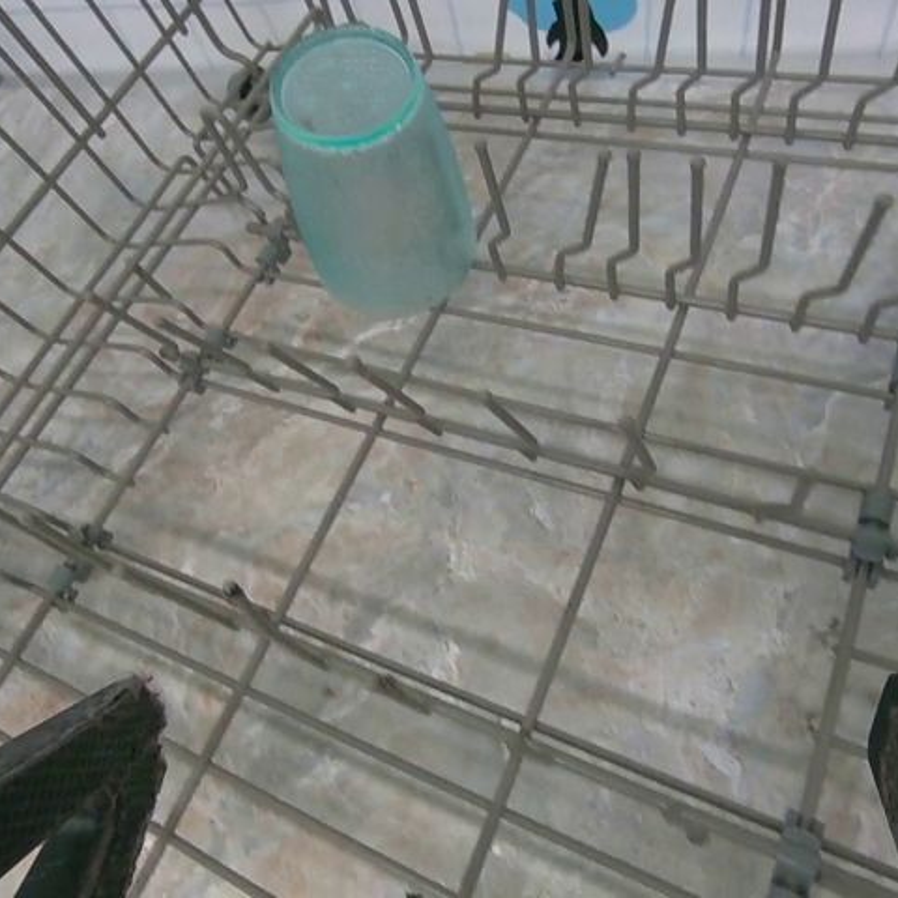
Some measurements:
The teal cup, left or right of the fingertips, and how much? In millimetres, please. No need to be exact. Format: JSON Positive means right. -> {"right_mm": -49}
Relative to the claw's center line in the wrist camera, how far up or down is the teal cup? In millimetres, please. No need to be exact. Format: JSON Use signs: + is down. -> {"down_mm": -49}
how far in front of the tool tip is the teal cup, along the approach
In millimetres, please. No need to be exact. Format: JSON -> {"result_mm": 203}
